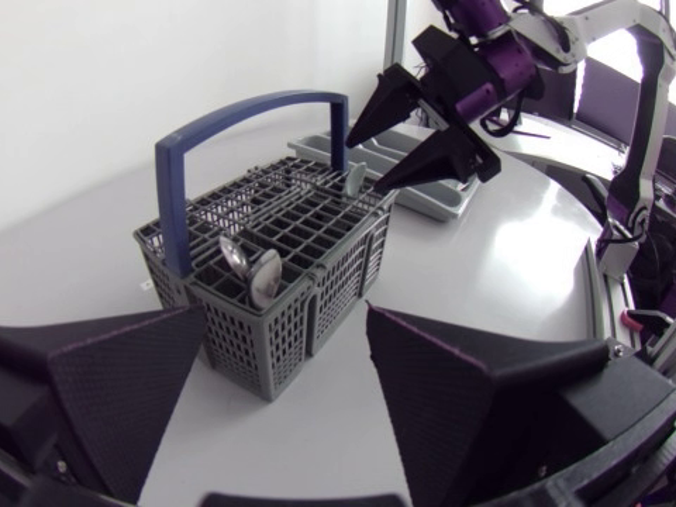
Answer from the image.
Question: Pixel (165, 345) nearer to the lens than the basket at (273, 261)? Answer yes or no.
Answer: yes

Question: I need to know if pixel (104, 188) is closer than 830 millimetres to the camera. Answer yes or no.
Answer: yes

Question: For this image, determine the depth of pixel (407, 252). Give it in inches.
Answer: 17.4 inches or so.

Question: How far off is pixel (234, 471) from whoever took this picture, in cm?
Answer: That's 19.5 centimetres.

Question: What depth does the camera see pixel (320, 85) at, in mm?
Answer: I'd say 1041 millimetres.

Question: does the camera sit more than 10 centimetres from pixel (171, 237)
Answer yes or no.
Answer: yes

